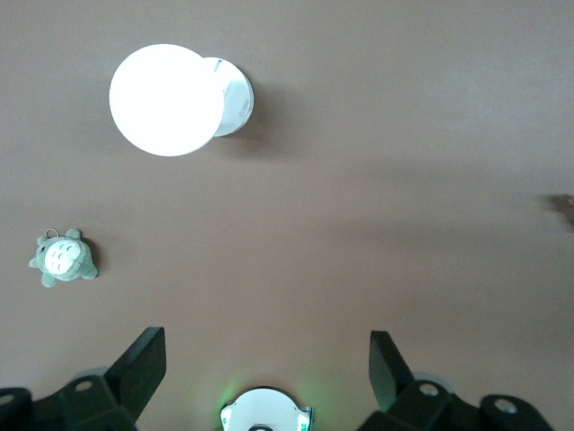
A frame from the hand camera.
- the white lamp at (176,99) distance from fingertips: 29.0 centimetres.
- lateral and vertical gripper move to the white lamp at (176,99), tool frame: Left by 10.8 centimetres and up by 16.9 centimetres.
